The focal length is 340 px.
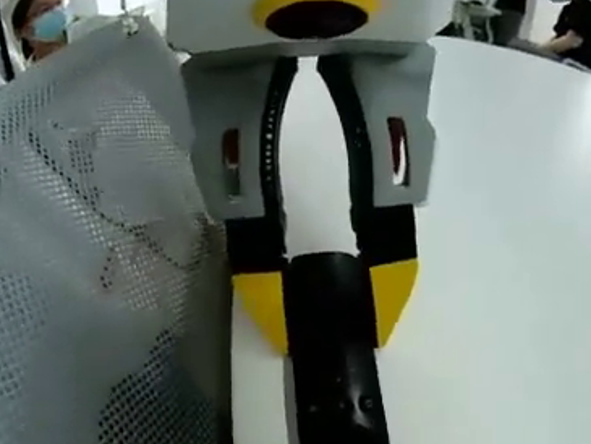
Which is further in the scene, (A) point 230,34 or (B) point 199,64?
(B) point 199,64

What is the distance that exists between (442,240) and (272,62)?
149 mm

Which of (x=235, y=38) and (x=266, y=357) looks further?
(x=266, y=357)

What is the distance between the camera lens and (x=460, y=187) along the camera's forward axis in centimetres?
23.8

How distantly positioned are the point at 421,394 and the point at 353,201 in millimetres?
92

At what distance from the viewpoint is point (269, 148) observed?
130mm

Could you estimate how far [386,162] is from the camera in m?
0.125

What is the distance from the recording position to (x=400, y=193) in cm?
12.8

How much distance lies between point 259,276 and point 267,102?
67 mm

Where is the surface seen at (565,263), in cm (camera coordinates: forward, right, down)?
(17.8, 18.1, 1.8)

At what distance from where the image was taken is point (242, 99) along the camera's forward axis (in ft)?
0.386

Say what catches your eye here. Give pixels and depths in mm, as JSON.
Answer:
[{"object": "remote control", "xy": [335, 392], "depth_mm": 127}]

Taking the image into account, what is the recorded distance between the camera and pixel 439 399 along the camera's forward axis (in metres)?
0.130

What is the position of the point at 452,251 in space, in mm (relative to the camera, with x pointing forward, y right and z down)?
(193, 95, 16)

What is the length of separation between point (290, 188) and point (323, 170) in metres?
0.031

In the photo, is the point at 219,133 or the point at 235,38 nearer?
the point at 235,38

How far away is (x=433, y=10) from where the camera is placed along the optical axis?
7.3 cm

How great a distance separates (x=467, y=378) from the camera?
13.5 cm
